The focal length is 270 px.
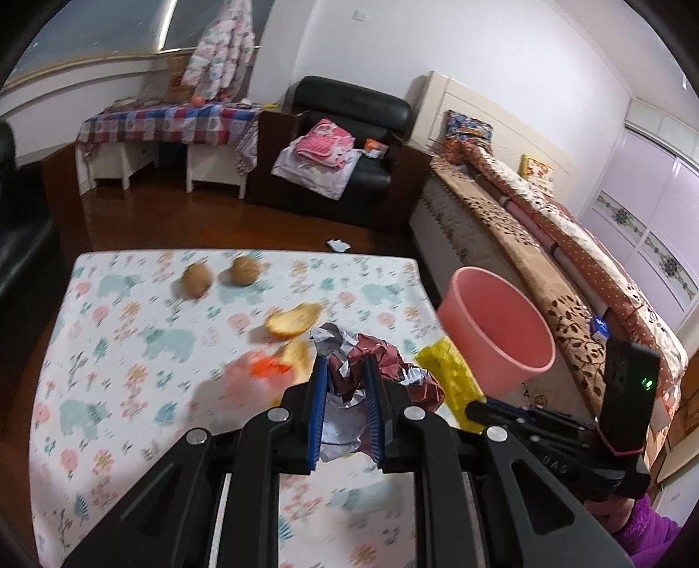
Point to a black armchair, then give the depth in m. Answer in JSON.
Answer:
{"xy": [350, 114], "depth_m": 1.453}

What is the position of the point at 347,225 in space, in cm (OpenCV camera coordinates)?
(-0.1, -39.3, 146.5)

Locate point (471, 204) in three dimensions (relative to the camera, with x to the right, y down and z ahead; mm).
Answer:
(484, -360, 931)

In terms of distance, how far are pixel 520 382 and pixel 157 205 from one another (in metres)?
1.71

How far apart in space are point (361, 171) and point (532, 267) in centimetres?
95.6

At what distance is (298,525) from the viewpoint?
5.79 inches

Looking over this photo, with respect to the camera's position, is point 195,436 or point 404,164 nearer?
point 195,436

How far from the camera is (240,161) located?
1.19 meters

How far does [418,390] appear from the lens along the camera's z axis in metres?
0.13

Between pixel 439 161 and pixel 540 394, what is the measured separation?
1385mm

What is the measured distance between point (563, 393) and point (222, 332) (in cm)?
67.3

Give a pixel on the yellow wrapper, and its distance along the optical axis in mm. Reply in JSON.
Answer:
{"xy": [450, 372], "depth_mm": 209}

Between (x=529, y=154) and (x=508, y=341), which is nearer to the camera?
(x=508, y=341)

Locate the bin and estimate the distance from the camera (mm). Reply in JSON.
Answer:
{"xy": [494, 332], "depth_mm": 488}

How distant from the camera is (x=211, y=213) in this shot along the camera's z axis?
1.25m

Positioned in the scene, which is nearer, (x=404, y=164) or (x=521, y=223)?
(x=521, y=223)

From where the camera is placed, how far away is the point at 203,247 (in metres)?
1.06

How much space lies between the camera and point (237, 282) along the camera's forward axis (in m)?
0.30

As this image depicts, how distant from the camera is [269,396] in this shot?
184 mm

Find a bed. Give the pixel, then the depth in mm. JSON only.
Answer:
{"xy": [546, 245], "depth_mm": 802}

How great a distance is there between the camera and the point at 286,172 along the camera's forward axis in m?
1.20

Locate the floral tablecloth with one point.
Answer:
(109,350)
